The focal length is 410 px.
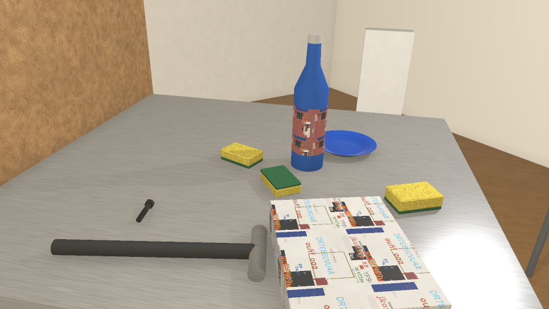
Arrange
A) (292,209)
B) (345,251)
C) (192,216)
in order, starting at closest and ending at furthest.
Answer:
(345,251) → (292,209) → (192,216)

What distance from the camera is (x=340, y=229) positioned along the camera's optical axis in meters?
0.643

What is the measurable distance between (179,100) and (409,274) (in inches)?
40.84

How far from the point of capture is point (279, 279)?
597 millimetres

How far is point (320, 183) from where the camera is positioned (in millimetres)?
890

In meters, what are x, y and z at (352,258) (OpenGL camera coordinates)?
(0.111, -0.148, -0.581)

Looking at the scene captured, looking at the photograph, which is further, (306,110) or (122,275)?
(306,110)

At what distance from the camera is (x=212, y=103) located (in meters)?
1.368

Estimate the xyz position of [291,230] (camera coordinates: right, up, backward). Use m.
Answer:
(0.026, -0.119, -0.637)

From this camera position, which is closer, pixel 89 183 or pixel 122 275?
pixel 122 275

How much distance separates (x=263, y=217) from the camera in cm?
76.5

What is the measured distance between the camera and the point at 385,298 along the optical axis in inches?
20.19

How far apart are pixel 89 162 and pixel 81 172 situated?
4.9 cm

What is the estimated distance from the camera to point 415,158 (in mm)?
1014

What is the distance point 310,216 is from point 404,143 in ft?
1.732

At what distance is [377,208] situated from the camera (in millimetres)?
700

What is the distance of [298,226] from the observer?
64.8 centimetres

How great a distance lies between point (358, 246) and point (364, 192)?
268mm

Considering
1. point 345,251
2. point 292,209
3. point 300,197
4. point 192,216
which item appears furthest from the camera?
point 300,197

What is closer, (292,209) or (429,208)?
(292,209)

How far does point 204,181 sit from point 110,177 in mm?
208

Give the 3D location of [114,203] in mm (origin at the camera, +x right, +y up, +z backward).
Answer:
(-313, -95, -797)

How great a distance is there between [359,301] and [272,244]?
8.47 inches
